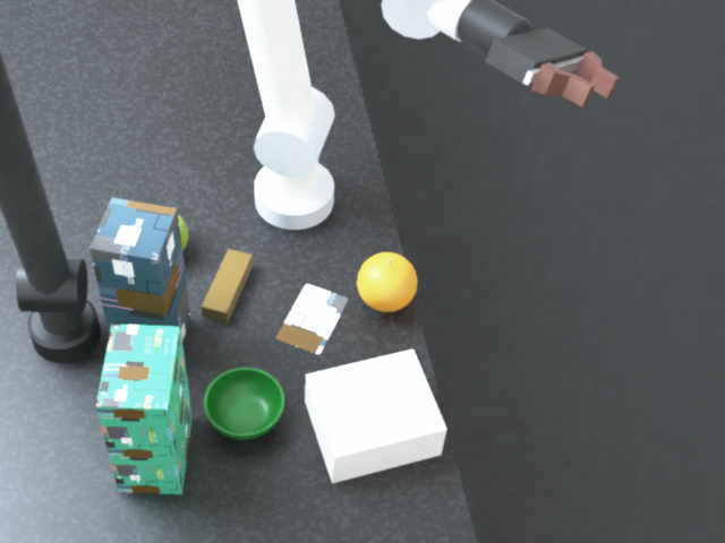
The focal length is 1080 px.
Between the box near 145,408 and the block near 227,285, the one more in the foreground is the box.
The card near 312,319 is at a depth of 1.23 m.
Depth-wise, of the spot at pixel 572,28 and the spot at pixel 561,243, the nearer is the spot at pixel 561,243.
